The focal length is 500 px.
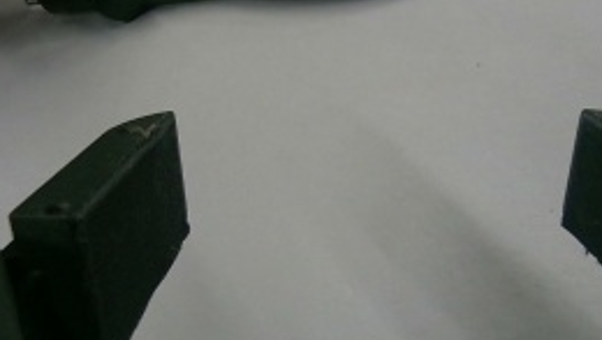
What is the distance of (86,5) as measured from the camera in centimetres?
24.3

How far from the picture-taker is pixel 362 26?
193mm

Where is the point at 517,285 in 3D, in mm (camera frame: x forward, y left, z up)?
(125, -55, -30)

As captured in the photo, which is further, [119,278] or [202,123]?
[202,123]

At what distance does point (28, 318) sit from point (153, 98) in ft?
0.498

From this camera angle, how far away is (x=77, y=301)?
7.2 centimetres

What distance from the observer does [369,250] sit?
0.475ft

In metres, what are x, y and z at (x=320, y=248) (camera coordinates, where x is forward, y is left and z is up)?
(0.151, -0.006, -0.023)

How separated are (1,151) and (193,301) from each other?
13.1 cm

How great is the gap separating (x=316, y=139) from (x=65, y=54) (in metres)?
0.152

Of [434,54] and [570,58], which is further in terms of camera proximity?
[434,54]

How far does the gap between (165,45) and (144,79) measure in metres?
0.020

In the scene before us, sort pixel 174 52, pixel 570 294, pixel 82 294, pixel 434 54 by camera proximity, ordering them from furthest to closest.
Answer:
pixel 174 52
pixel 434 54
pixel 570 294
pixel 82 294

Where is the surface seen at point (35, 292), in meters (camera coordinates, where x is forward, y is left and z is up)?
(0.071, 0.036, -0.017)

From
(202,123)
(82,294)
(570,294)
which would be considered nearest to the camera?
(82,294)

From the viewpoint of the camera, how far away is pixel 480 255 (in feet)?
0.435

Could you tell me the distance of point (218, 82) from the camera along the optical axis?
8.04 inches

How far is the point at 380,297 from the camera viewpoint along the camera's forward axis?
137 mm

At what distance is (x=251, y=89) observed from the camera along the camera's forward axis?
0.643 ft

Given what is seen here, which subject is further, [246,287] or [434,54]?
[434,54]

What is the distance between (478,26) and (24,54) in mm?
224

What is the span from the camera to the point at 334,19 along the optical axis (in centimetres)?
20.0

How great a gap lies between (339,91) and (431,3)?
5.1 centimetres
